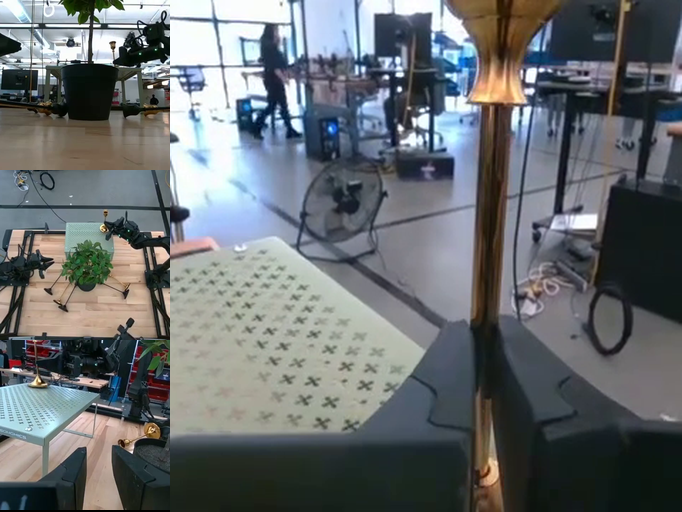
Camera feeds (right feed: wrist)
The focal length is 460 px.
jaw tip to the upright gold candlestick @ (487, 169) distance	1.6 inches
